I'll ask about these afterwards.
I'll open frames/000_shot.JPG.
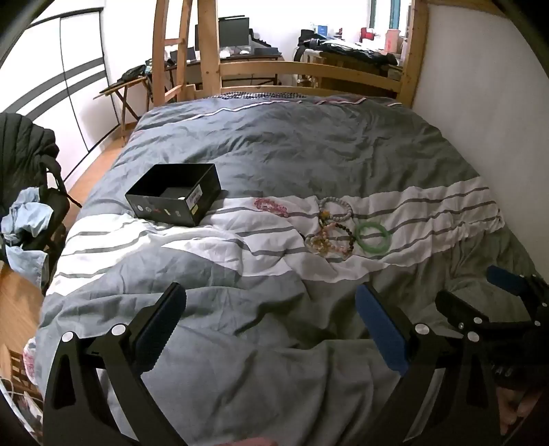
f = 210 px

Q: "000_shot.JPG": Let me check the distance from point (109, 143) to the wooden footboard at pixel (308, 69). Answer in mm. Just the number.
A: 2462
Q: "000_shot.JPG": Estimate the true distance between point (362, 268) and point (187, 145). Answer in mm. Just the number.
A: 556
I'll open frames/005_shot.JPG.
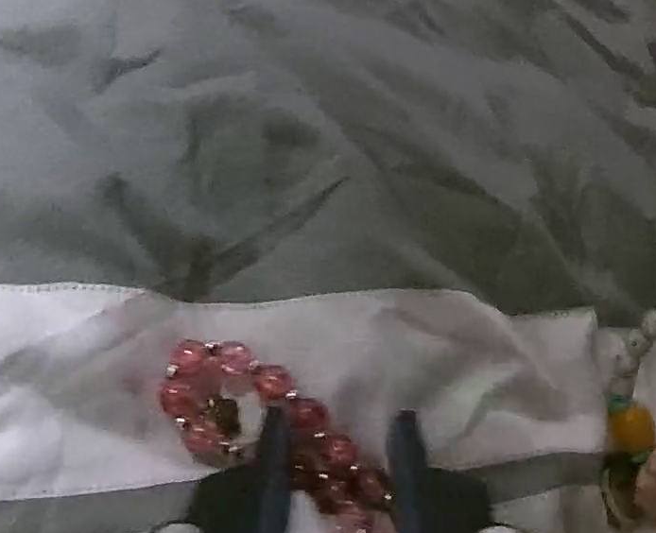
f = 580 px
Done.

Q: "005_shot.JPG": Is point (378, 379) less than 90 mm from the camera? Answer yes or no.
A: no
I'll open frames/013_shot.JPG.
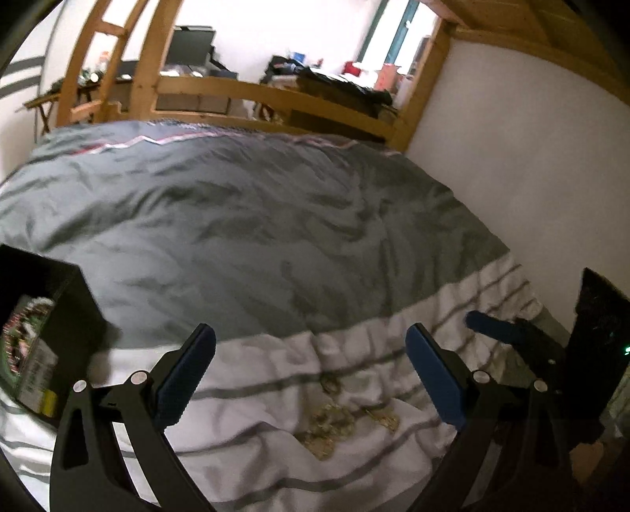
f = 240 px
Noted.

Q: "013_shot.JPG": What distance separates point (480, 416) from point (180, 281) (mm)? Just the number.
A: 244
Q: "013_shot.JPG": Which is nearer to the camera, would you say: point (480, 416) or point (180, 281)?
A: point (480, 416)
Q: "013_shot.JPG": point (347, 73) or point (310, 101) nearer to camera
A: point (310, 101)
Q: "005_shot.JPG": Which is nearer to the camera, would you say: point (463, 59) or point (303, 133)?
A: point (303, 133)
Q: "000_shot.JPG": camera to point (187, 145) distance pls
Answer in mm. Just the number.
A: 554
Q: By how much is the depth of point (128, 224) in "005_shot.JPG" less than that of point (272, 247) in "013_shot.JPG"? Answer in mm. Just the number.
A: 212
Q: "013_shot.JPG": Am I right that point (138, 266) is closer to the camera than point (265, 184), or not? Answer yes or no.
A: yes
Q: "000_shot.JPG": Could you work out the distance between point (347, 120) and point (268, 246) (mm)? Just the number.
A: 582
